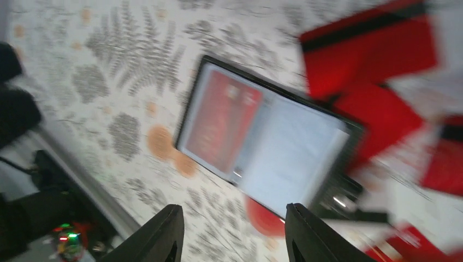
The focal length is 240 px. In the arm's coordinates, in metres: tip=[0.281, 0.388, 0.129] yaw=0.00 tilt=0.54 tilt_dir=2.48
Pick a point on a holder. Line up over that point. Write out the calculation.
Holder: at (273, 158)
Spot straight below the gripper: (296, 158)
Error right in the picture ≈ -0.020 m
Error up in the picture ≈ -0.002 m
Picture right, in the arm's axes = (cos(yaw), sin(yaw)) = (cos(0.00), sin(0.00)) = (1.000, 0.000)
Picture up, in the arm's axes = (-sin(yaw), cos(yaw)) = (0.000, 1.000)
Move = error right × picture right + error up × picture up = -0.020 × (1.000, 0.000) + (-0.002) × (0.000, 1.000) = (-0.020, -0.002) m
Goal = tip + move = (0.281, 0.388) + (-0.020, -0.002) = (0.261, 0.386) m
Length of the move = √((-0.020)² + (-0.002)²) = 0.02010 m
Lined up to begin with (within 0.02 m)? 0.02010 ≥ 0.02, so no
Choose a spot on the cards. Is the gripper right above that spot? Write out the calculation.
Cards: at (371, 49)
Spot straight below the gripper: (296, 158)
Error right in the picture ≈ 0.050 m
Error up in the picture ≈ 0.083 m
Picture right, in the arm's axes = (cos(yaw), sin(yaw)) = (cos(0.00), sin(0.00)) = (1.000, 0.000)
Picture up, in the arm's axes = (-sin(yaw), cos(yaw)) = (0.000, 1.000)
Move = error right × picture right + error up × picture up = 0.050 × (1.000, 0.000) + 0.083 × (0.000, 1.000) = (0.050, 0.083) m
Goal = tip + move = (0.281, 0.388) + (0.050, 0.083) = (0.331, 0.471) m
Length of the move = √(0.050² + 0.083²) = 0.097 m
Lined up (within 0.02 m)? 0.097 ≥ 0.02, so no
